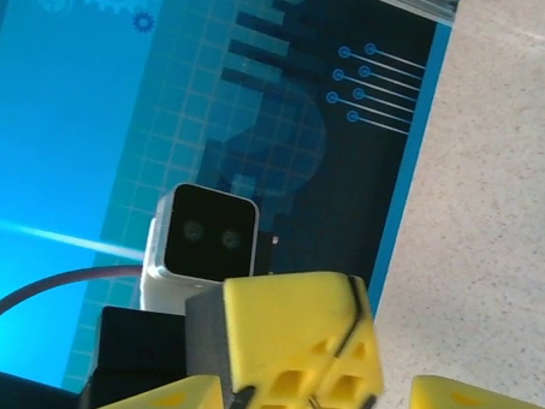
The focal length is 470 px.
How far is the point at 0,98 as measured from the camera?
0.669m

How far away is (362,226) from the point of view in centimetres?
74.3

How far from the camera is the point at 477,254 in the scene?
1.509 feet

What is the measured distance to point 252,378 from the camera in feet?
0.394

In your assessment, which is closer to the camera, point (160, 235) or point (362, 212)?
point (160, 235)

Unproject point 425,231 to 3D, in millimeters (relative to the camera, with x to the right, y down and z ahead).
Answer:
(194, 34, 583)

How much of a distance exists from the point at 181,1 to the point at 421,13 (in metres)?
0.369

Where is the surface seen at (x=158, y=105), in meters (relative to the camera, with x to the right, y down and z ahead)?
(-0.164, -0.142, 0.699)

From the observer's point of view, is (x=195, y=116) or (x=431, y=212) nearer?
(x=431, y=212)

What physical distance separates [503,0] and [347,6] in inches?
9.93

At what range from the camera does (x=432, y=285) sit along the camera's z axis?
1.736 ft

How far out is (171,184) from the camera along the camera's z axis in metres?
0.702

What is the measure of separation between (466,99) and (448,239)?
18.3 centimetres

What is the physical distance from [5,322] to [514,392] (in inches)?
25.42

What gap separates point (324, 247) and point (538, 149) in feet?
1.249

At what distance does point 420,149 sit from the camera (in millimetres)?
668

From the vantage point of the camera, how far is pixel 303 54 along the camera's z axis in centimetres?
72.7

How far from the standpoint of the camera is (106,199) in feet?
2.262

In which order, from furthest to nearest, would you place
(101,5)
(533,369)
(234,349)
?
1. (101,5)
2. (533,369)
3. (234,349)

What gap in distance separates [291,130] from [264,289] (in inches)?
23.97

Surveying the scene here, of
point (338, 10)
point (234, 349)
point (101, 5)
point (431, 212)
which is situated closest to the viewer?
point (234, 349)

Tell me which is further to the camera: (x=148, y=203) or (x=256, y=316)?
(x=148, y=203)

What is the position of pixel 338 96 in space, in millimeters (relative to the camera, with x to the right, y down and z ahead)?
(104, -167, 735)
